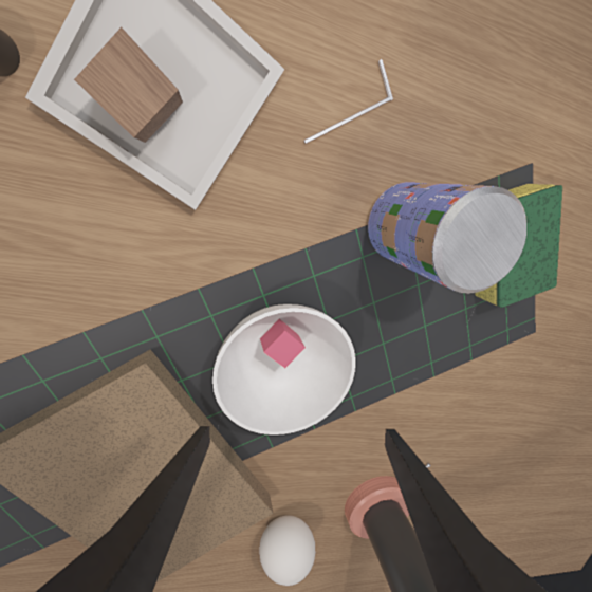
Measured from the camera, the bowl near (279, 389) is 14 in away.
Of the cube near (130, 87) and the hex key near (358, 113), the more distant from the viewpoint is the hex key.
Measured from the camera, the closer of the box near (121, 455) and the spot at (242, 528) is the box near (121, 455).
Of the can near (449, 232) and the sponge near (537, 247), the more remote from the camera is the sponge.
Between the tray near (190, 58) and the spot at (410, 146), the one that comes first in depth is the tray near (190, 58).
